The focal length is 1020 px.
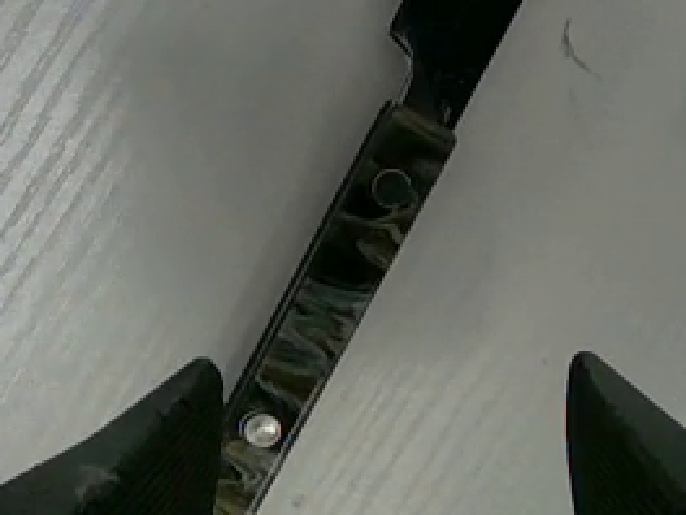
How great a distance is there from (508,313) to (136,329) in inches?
2.50

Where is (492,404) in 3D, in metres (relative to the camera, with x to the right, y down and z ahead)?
(0.027, 0.026, 0.182)

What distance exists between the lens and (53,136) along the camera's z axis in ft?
0.53

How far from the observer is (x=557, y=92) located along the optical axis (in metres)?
0.17

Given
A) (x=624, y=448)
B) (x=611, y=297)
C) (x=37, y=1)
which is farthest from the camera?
(x=611, y=297)

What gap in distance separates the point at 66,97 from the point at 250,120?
0.094 feet

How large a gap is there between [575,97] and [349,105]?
3.8cm

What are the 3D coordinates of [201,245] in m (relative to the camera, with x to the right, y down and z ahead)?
(-0.023, -0.002, 0.169)

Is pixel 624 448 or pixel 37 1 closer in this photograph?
pixel 624 448

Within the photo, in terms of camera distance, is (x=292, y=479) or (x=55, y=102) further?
(x=292, y=479)

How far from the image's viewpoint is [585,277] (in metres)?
0.18

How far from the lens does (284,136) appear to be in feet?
0.54

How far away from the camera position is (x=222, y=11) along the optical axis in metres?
0.16

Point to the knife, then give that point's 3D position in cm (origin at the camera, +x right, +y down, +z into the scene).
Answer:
(422, 105), at (1.3, -2.4, 16.2)

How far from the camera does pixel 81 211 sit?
0.17m

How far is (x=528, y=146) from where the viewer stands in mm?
169

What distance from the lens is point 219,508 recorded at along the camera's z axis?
0.18 m

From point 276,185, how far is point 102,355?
0.04m
